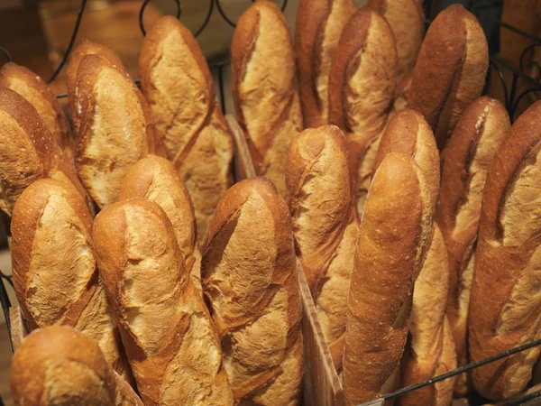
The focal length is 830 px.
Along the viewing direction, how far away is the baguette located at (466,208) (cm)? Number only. 85.0
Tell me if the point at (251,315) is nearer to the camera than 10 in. no
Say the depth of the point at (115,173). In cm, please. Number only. 85.1
